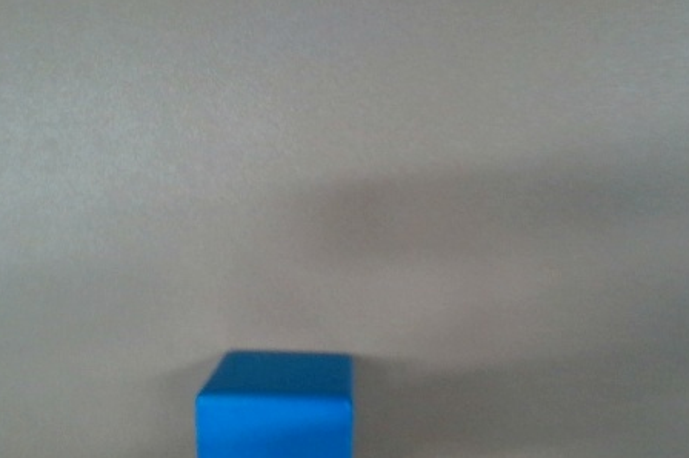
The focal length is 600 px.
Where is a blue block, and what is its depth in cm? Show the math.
Position in the image: (272, 438)
Endpoints: (196, 442), (352, 442)
Size in the image = 352 - 196 = 156 px
True size: about 4.9 cm
Depth = focal length * true size / size in the image = 600 * 4.9 / 156 = 18.8 cm
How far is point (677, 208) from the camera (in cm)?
21.9
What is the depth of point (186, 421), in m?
0.23
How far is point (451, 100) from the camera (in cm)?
20.8
